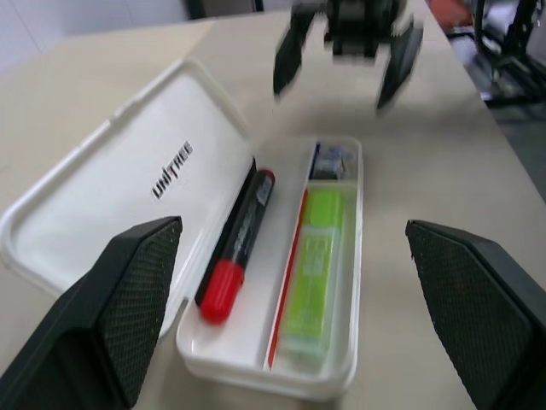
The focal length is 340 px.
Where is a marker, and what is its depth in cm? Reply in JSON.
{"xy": [228, 273], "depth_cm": 19.9}
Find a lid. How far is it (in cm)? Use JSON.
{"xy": [171, 155], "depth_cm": 22.4}
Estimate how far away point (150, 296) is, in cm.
7.6
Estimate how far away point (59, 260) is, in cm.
15.1
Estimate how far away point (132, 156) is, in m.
0.200
